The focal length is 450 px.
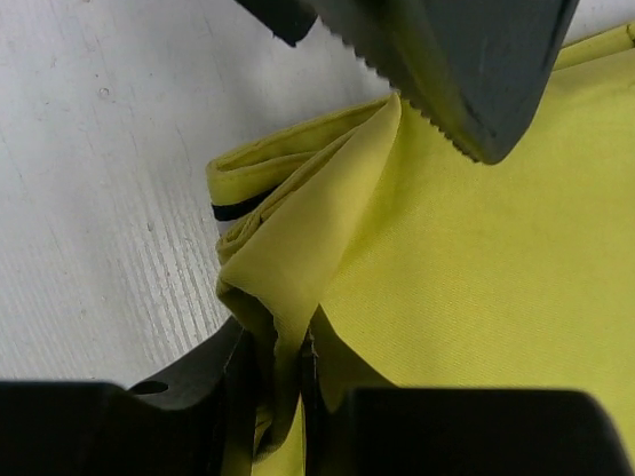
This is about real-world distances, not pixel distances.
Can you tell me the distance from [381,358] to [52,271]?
0.139 metres

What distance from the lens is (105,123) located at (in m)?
0.174

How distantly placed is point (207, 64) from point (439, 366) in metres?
0.152

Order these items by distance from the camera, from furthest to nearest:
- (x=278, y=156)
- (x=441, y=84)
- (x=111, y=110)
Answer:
1. (x=111, y=110)
2. (x=278, y=156)
3. (x=441, y=84)

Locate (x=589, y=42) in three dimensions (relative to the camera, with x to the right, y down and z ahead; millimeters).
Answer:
(106, -76, 180)

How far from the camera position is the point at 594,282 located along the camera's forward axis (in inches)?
7.38

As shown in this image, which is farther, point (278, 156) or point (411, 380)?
point (411, 380)

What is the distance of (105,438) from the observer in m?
0.035

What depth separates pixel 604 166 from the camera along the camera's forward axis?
0.179 metres

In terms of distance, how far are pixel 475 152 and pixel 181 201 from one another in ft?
0.413

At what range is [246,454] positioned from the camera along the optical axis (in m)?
0.095

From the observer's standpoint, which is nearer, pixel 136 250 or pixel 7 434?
pixel 7 434

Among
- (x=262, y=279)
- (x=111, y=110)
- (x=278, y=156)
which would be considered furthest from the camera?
(x=111, y=110)

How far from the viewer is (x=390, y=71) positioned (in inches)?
2.46

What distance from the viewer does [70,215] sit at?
177 mm

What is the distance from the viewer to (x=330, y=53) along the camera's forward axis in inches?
6.98

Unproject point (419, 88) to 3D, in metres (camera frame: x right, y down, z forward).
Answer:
(0.014, -0.021, 0.063)

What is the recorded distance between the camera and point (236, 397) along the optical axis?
0.080 metres

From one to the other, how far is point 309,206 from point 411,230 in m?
0.069

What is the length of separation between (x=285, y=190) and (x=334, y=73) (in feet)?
0.227

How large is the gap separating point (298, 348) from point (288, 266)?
0.064ft

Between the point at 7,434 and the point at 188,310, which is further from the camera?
the point at 188,310

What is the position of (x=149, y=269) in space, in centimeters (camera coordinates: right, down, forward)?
(-7.0, 1.3, 18.2)
